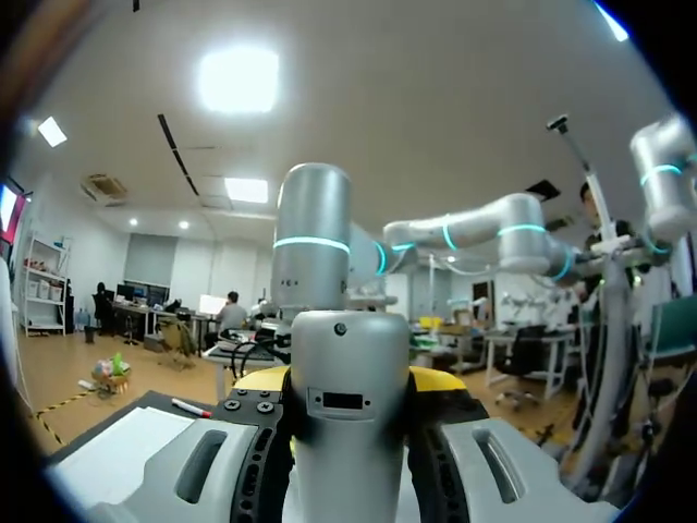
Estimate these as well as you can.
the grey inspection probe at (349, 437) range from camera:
0.2 ft
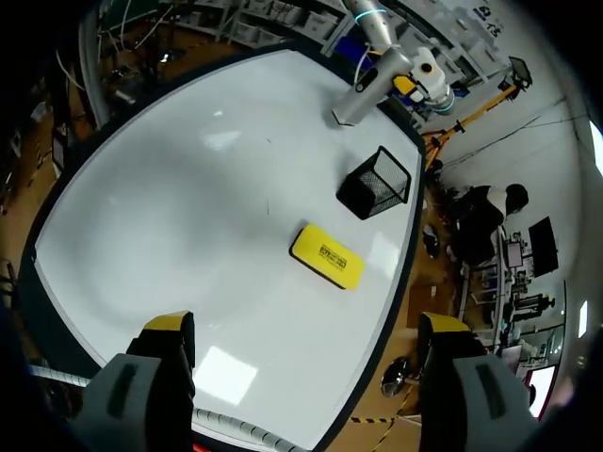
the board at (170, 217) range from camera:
0.7 ft
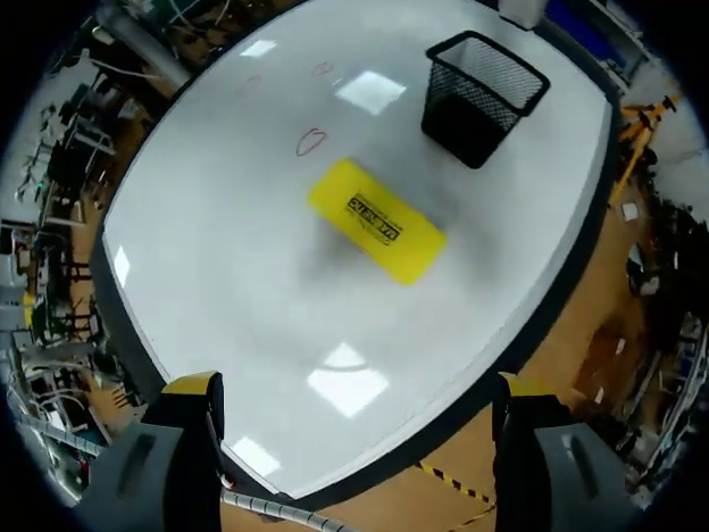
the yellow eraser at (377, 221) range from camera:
0.6 ft
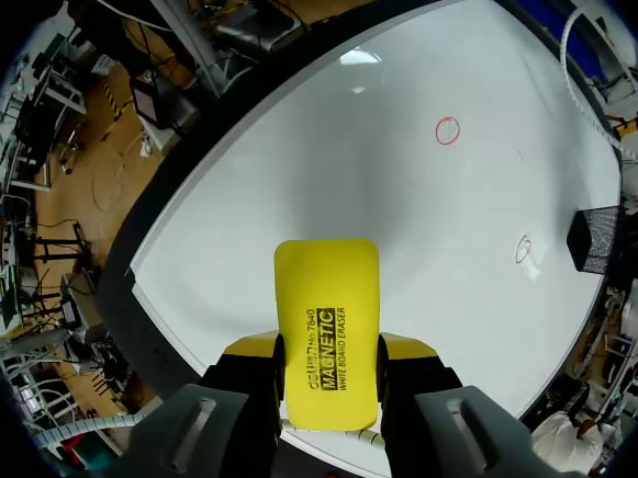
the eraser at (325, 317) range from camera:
0.3 ft
